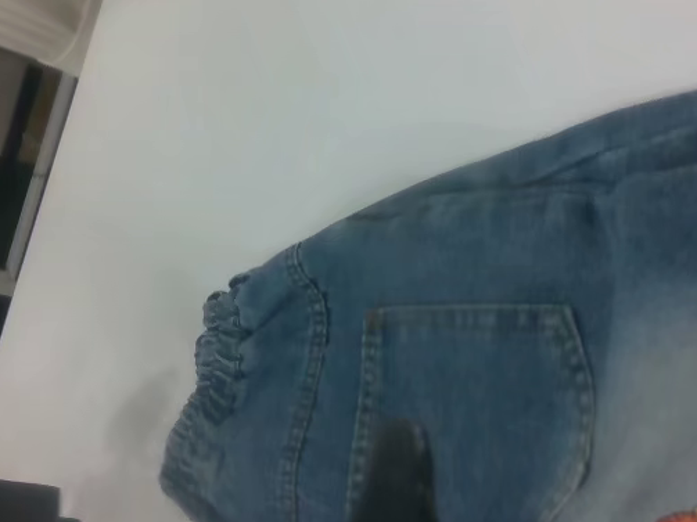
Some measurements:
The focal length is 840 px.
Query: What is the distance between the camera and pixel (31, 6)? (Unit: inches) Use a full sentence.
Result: The distance from the camera to pixel (31, 6) is 32.9 inches.
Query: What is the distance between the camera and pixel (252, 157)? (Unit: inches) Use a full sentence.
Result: The distance from the camera to pixel (252, 157) is 21.4 inches.
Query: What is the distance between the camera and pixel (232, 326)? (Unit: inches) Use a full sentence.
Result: The distance from the camera to pixel (232, 326) is 19.2 inches.
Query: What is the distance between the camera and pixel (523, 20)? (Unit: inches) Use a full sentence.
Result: The distance from the camera to pixel (523, 20) is 15.8 inches.
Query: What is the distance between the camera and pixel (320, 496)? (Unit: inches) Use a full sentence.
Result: The distance from the camera to pixel (320, 496) is 16.2 inches.
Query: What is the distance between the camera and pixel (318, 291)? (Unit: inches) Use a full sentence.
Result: The distance from the camera to pixel (318, 291) is 17.3 inches.
